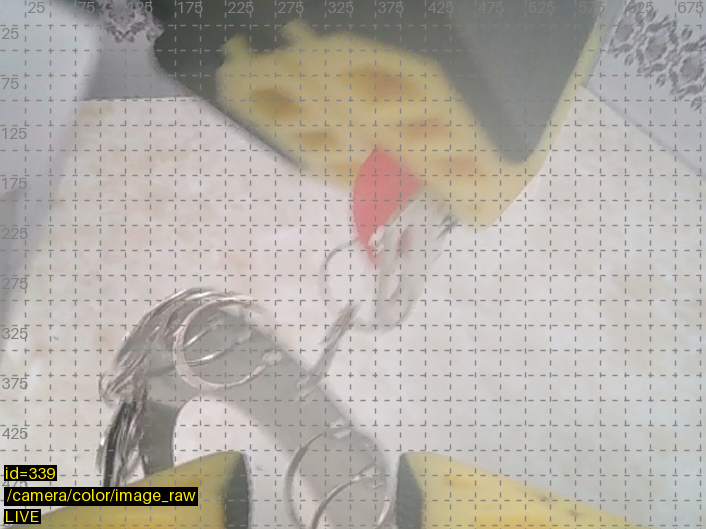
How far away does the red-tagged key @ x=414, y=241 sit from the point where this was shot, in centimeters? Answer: 9.9
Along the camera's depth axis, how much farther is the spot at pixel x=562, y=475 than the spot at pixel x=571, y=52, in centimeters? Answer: 24.2
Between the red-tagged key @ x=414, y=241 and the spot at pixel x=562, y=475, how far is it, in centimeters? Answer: 28.3
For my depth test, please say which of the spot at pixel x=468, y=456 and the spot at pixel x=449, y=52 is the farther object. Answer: spot at pixel x=468, y=456
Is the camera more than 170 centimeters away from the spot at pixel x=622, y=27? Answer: no
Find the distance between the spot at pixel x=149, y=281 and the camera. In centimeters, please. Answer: 39.1
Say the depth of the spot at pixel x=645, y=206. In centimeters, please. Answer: 56.2
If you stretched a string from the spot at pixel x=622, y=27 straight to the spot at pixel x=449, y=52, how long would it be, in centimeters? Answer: 81.3
